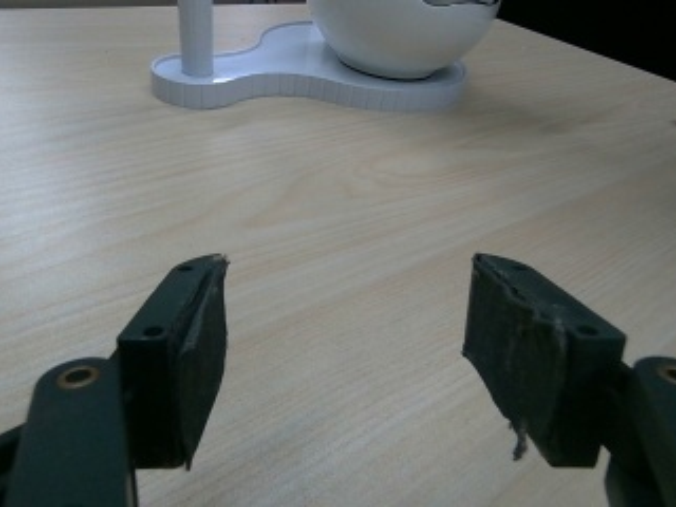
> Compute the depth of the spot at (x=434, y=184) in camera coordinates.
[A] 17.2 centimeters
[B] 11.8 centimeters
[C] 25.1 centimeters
C
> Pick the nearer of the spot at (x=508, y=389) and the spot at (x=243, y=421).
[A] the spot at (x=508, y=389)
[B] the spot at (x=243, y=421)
A
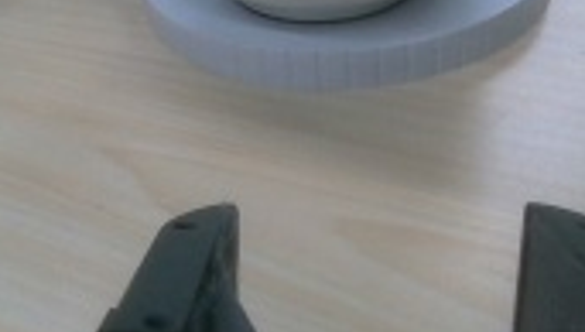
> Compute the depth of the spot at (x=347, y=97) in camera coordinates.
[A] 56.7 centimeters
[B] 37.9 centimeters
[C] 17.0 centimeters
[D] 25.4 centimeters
D
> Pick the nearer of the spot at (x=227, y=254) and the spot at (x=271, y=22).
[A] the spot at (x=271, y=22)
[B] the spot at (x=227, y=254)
B
